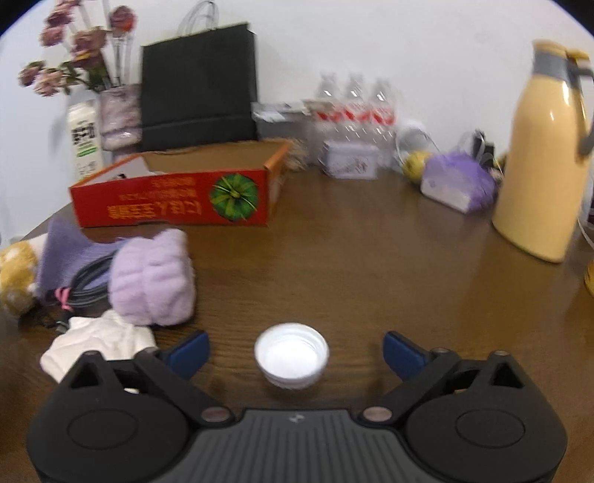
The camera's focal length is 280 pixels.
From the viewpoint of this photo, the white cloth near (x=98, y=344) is 15.0 centimetres away.
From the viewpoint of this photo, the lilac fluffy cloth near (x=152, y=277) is 15.9 centimetres away.
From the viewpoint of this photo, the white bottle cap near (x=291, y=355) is 14.9 centimetres away.
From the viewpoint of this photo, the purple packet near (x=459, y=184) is 37.5 centimetres away.
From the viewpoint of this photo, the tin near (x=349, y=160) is 49.4 centimetres away.
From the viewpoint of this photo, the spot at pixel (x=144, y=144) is 49.3 centimetres away.
